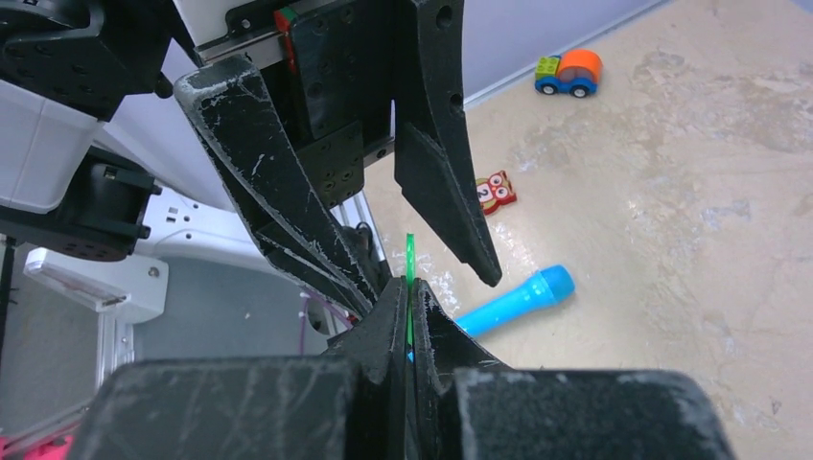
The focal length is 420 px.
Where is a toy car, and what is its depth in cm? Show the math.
Location: (569, 72)
Edge pixels: (536, 68), (600, 76)
Apparent size = sqrt((600 - 536)^2 + (76 - 68)^2) = 64 px
Physical size ≈ 9.5 cm
Distance = focal length * physical size / apparent size = 420 * 9.5 / 64 = 62.3 cm
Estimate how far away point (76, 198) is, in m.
0.356
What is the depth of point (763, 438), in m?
0.426
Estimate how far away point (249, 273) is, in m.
0.729
